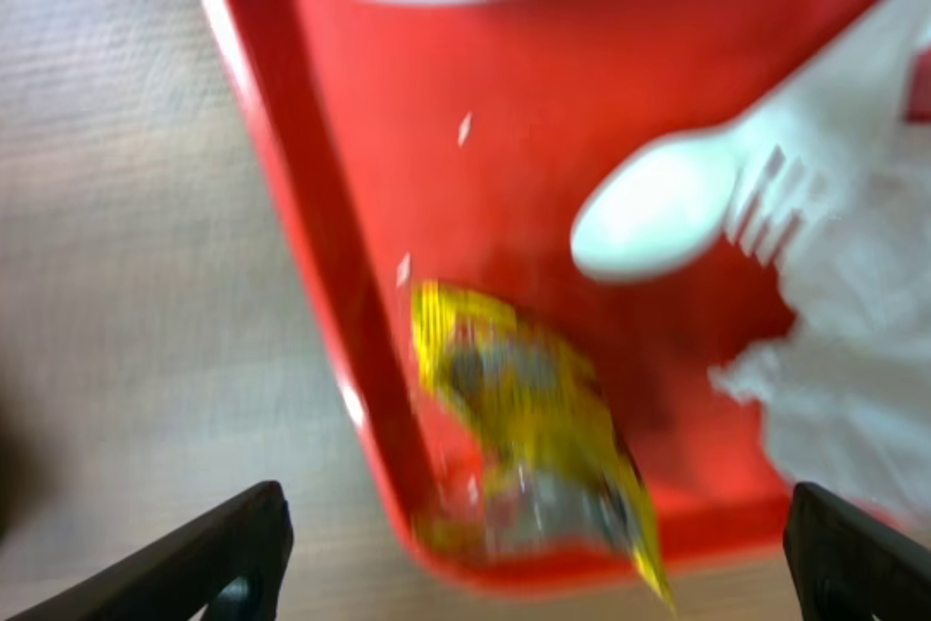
Question: Would the gripper have to move left or right to meet the white tissue at 914,273? Format: JSON
Answer: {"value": "right"}

Question: Using the camera on my hand, how far up or down is the white tissue at 914,273 from where I point? Report lengths in cm. Format: JSON Use signs: + is up.
Answer: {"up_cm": 2.0}

Question: What distance lies between the yellow wrapper at 538,425 and the tips of the gripper? Report lengths in cm. Format: JSON
Answer: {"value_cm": 4.9}

